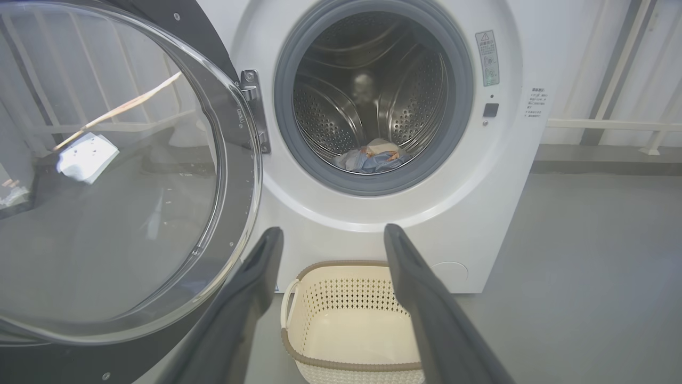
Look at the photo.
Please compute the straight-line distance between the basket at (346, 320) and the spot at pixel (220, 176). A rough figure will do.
about 17 in
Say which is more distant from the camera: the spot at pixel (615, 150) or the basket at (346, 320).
the spot at pixel (615, 150)
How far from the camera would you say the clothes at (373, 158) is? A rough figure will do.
about 24 in
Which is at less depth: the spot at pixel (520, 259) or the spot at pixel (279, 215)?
the spot at pixel (279, 215)
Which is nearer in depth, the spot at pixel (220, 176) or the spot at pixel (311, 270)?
the spot at pixel (220, 176)
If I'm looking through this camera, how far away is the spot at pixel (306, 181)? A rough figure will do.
about 20 in
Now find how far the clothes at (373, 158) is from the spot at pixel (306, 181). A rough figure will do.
about 7 in
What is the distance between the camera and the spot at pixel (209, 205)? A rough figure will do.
about 14 in
